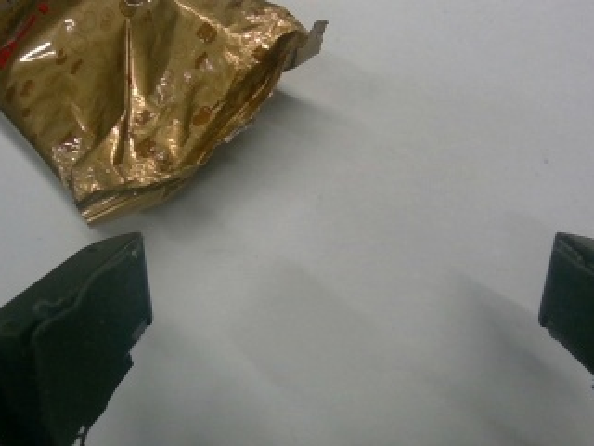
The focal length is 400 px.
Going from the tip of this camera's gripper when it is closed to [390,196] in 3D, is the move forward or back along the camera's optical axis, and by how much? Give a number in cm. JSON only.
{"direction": "forward", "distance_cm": 2.2}

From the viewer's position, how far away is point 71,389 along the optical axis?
2.50 inches

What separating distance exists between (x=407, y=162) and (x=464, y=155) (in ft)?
0.066

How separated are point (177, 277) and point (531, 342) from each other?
108 millimetres

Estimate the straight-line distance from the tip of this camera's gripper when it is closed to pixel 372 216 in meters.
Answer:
0.025

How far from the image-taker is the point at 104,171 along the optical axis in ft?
0.403

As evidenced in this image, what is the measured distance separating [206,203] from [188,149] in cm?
2.4

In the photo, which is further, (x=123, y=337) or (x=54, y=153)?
(x=54, y=153)

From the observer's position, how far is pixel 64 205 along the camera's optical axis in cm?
14.8

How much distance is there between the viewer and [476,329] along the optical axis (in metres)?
0.114

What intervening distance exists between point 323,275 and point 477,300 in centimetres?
4.6

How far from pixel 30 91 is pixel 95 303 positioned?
10.7 cm

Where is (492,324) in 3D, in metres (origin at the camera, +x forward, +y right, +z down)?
(0.115, 0.057, 0.029)

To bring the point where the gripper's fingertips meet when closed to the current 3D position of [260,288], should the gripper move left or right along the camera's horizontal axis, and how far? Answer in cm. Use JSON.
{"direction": "left", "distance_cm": 2.3}

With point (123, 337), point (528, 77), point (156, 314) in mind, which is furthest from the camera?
point (528, 77)

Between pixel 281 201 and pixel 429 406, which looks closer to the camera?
pixel 429 406

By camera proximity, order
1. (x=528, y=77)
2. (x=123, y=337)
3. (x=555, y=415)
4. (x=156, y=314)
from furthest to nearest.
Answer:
1. (x=528, y=77)
2. (x=156, y=314)
3. (x=555, y=415)
4. (x=123, y=337)

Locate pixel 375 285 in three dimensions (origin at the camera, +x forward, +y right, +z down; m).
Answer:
(0.123, 0.024, 0.019)

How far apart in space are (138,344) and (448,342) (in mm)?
91

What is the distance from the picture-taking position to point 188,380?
0.117 metres

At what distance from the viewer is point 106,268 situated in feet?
0.243

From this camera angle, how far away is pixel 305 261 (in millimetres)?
128

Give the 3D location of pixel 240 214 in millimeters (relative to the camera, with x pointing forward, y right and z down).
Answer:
(138, -19, -3)

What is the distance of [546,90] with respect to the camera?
0.145 meters

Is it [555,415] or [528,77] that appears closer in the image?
[555,415]

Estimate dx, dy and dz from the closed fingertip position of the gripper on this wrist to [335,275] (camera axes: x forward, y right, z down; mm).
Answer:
(13, 0, 10)

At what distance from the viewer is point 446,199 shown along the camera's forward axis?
13.2 centimetres
